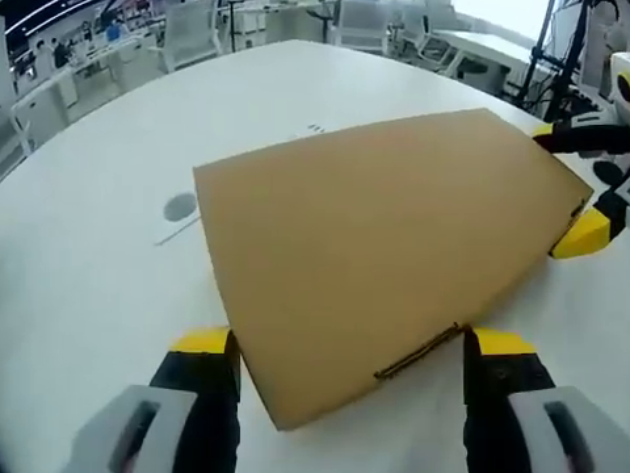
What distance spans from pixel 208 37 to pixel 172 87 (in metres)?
1.744

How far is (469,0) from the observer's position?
236.1 centimetres

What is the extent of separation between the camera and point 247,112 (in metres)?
0.412

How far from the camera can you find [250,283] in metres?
0.113

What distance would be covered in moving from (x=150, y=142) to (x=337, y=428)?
0.441 meters

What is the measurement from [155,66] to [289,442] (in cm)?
252.9

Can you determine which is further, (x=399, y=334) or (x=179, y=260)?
(x=179, y=260)

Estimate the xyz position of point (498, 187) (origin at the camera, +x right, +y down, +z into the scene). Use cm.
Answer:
(12.1, -3.1, 15.3)

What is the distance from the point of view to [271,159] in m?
0.162

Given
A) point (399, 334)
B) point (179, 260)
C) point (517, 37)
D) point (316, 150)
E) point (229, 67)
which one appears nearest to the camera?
point (399, 334)

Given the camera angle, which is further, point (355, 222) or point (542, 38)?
point (542, 38)

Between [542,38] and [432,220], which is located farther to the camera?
[542,38]

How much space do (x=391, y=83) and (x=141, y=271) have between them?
0.567 metres

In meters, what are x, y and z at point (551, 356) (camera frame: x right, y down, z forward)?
(0.198, 0.112, 0.157)

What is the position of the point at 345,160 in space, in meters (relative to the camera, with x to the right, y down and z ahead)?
(0.018, -0.045, 0.163)

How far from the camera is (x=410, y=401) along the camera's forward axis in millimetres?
157

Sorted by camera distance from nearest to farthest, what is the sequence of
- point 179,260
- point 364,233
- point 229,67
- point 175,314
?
point 364,233
point 175,314
point 179,260
point 229,67

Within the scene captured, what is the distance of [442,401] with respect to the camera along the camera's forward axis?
0.153 m

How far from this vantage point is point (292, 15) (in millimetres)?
3010

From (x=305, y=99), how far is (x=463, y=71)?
6.593 ft

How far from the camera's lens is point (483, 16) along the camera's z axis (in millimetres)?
2377

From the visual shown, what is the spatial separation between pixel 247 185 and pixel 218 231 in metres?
0.032

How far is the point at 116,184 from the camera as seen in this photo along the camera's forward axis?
0.303 m
